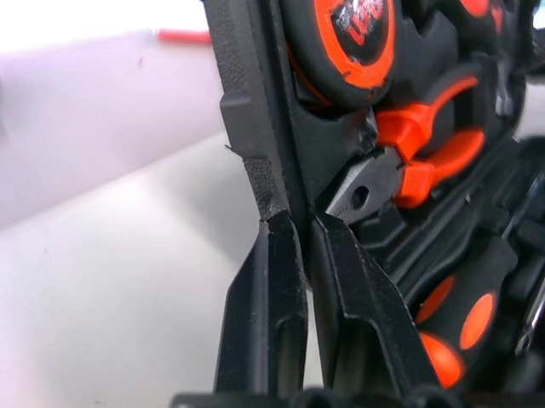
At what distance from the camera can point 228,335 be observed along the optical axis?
0.061 meters

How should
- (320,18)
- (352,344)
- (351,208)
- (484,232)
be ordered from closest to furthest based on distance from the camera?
(352,344) → (320,18) → (351,208) → (484,232)

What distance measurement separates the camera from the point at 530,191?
6.45 inches

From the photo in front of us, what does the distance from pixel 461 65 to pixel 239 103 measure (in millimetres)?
105

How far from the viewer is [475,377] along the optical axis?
0.120m

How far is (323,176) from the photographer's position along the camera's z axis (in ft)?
0.343

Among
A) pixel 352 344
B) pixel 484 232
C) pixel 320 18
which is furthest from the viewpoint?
pixel 484 232

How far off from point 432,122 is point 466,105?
0.029m

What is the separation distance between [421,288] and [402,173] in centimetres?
4.6

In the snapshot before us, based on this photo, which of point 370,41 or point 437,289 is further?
point 437,289

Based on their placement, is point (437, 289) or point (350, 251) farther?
point (437, 289)

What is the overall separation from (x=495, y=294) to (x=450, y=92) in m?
0.083

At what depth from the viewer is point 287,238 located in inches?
3.09

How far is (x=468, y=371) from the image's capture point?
11.7cm

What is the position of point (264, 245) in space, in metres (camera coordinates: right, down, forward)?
(-0.002, 0.009, 0.077)

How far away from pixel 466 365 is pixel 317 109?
10.2cm

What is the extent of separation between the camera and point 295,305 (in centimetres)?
6.3

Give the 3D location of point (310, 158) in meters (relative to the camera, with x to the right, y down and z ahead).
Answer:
(0.011, -0.014, 0.098)

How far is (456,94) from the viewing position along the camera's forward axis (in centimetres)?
14.7

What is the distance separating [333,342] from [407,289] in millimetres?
76

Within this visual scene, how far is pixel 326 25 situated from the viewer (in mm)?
86

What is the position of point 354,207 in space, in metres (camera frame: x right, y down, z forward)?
(0.028, 0.001, 0.113)

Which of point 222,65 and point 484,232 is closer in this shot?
point 222,65
